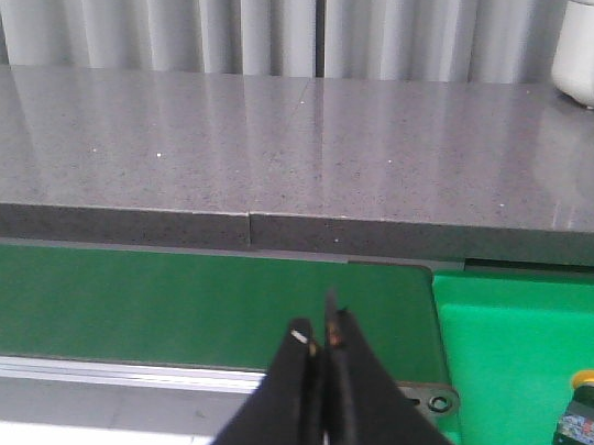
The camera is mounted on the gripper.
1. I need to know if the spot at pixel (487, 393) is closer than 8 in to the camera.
no
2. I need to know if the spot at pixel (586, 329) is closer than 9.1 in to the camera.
no
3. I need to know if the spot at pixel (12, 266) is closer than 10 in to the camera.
no
